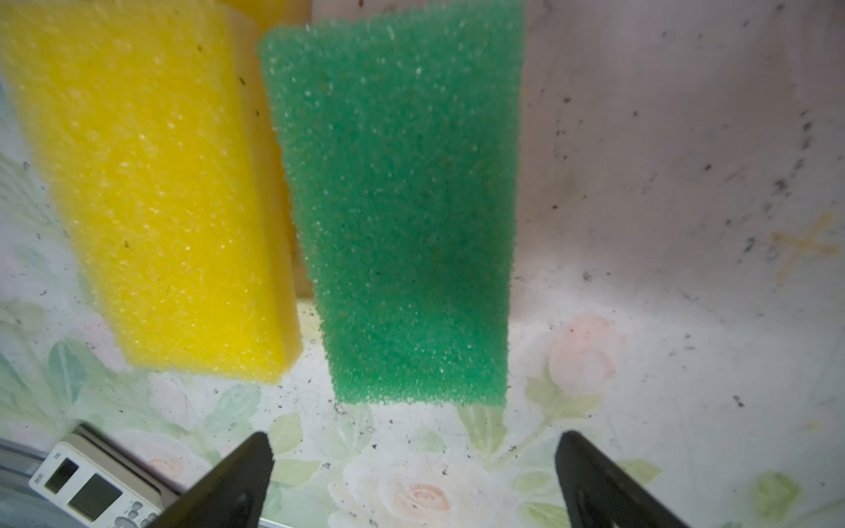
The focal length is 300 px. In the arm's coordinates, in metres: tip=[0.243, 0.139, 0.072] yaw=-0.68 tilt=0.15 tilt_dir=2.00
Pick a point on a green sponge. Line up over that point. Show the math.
Green sponge: pixel (394, 92)
Where the gripper would land: (423, 396)
Gap right in the picture ≈ -0.010 m
Gap up in the picture ≈ 0.095 m
Picture right, in the arm's axes = (cos(yaw), sin(yaw)) = (cos(-0.68), sin(-0.68)) = (0.778, -0.629)
Picture up, in the arm's axes = (-sin(yaw), cos(yaw)) = (0.629, 0.778)
Move = gap right × picture right + gap up × picture up = -0.010 × (0.778, -0.629) + 0.095 × (0.629, 0.778) = (0.052, 0.080) m
New position = tip + move = (0.243, 0.139) + (0.052, 0.080) = (0.295, 0.219) m
Distance to move = √(0.052² + 0.080²) = 0.095 m
Lined up to begin with (within 0.02 m)? 0.095 ≥ 0.02, so no
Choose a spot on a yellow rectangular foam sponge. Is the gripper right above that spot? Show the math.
Yellow rectangular foam sponge: pixel (133, 79)
Where the gripper would land: (423, 396)
Gap right in the picture ≈ -0.082 m
Gap up in the picture ≈ 0.098 m
Picture right, in the arm's axes = (cos(yaw), sin(yaw)) = (cos(-0.68), sin(-0.68)) = (0.778, -0.629)
Picture up, in the arm's axes = (-sin(yaw), cos(yaw)) = (0.629, 0.778)
Move = gap right × picture right + gap up × picture up = -0.082 × (0.778, -0.629) + 0.098 × (0.629, 0.778) = (-0.002, 0.128) m
New position = tip + move = (0.243, 0.139) + (-0.002, 0.128) = (0.241, 0.267) m
Distance to move = √((-0.002)² + 0.128²) = 0.128 m
Lined up (within 0.02 m)? 0.128 ≥ 0.02, so no
